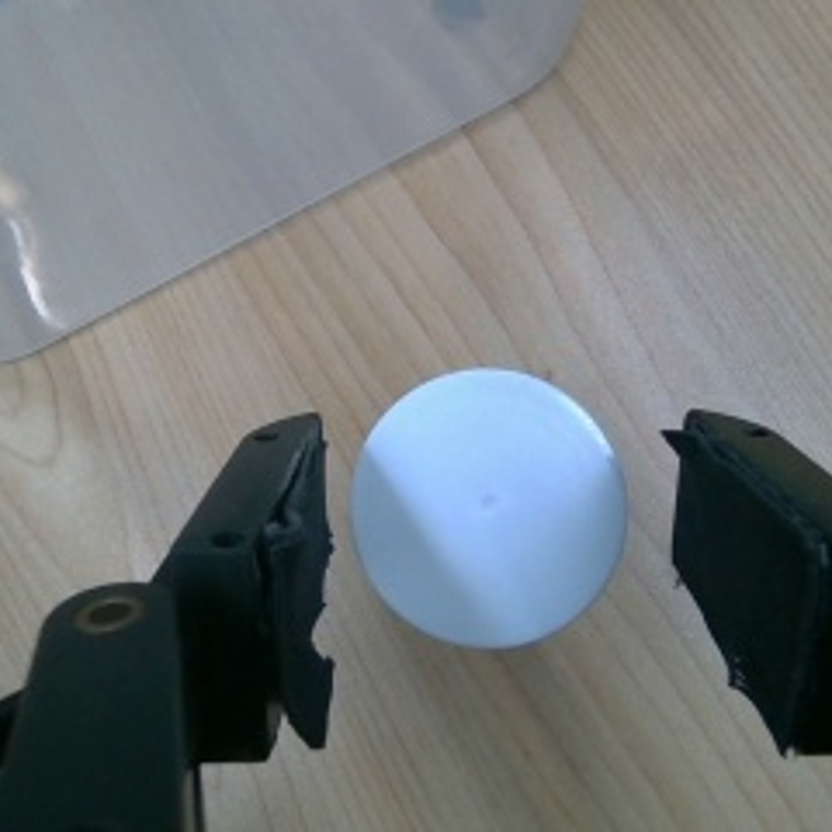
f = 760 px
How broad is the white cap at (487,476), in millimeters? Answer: approximately 39mm
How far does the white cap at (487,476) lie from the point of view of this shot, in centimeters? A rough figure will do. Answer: approximately 11cm
